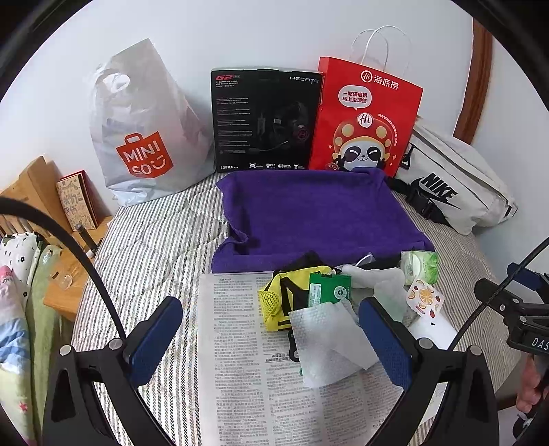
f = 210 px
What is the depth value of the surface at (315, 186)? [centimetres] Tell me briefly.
The surface at (315, 186) sits about 41.9 centimeters away.

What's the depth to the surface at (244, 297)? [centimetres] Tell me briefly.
I'd say 26.4 centimeters.

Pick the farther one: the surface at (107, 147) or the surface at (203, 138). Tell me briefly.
It would be the surface at (203, 138).

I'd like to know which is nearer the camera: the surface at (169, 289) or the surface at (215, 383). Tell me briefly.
I'd say the surface at (215, 383).

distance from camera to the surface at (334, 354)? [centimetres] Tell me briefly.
That's 21.0 centimeters.

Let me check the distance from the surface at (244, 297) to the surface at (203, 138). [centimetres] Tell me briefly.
Best guess: 32.3 centimeters.

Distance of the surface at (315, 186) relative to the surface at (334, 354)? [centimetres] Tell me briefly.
Around 32.1 centimeters, point to point.

